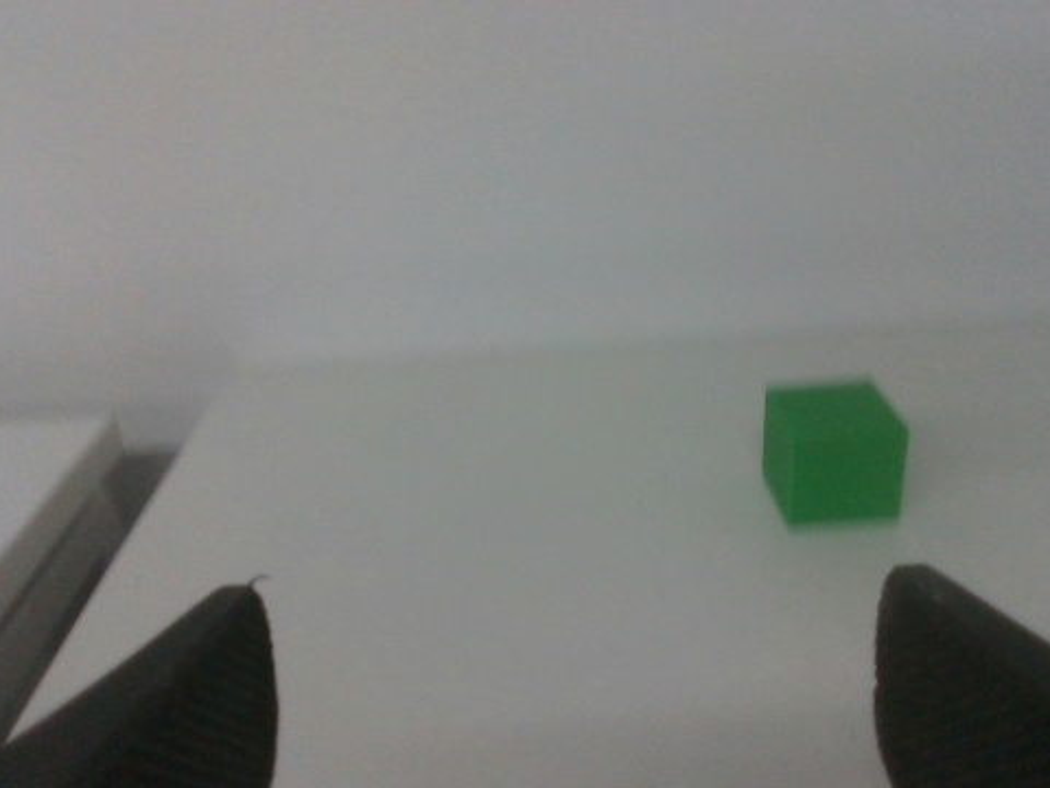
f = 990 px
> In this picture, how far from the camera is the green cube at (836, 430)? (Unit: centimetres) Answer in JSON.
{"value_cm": 44.0}
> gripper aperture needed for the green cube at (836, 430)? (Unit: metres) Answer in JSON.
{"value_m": 0.065}
